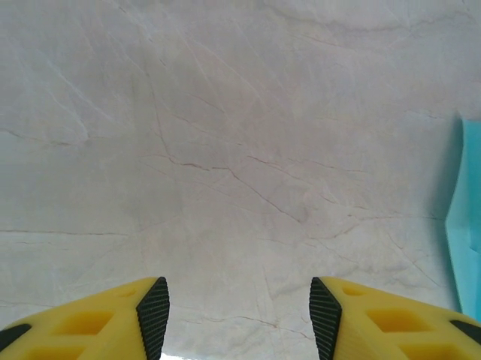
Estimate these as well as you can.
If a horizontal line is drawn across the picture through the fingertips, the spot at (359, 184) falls above it.
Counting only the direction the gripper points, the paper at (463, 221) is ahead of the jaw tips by 126 millimetres.
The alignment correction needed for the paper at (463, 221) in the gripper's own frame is 180 millimetres right and 58 millimetres down.
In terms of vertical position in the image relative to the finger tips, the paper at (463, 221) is further up.
